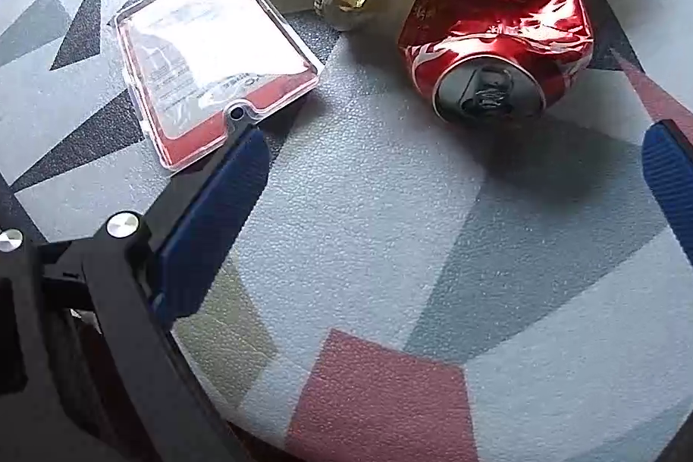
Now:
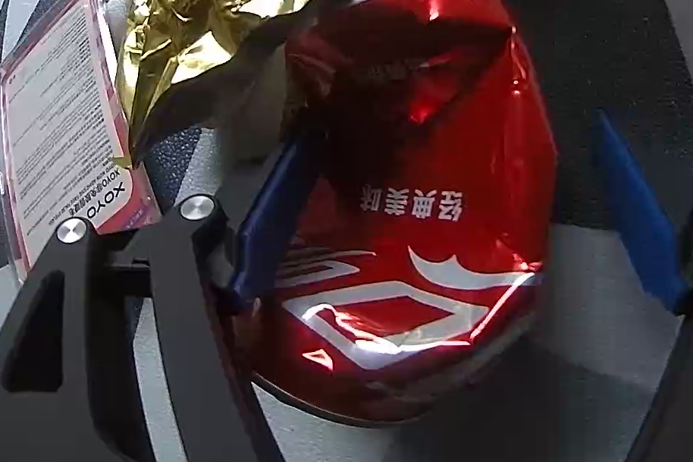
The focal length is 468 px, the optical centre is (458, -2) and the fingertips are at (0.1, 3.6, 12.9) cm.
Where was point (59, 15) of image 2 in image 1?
out of view
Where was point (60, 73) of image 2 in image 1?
[198, 11]
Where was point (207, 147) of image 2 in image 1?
[343, 44]
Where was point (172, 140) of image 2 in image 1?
[321, 39]
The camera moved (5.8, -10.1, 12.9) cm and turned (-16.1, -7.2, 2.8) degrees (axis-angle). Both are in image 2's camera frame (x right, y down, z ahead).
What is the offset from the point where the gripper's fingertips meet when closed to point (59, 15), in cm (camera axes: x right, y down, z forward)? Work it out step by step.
In image 1: out of view, so can't triangulate
Depth ≈ 18.8 cm
Right of the camera ≈ -22.0 cm
Down from the camera ≈ 1.0 cm
From the fingertips = (right, down, depth) − fingertips = (-22.0, 1.0, 18.8) − (0.1, 3.6, 12.9) = (-22.1, -2.6, 5.9) cm
Is that point where the fingertips would close? no
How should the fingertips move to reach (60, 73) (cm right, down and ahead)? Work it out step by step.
In image 1: (198, 11)
Lens distortion: too large to triangulate
Depth ≈ 16.6 cm
Right of the camera ≈ -19.6 cm
Down from the camera ≈ 3.7 cm
From the fingertips = (right, down, depth) − fingertips = (-19.6, 3.7, 16.6) − (0.1, 3.6, 12.9) = (-19.7, 0.1, 3.7) cm
Is that point where the fingertips would close? no
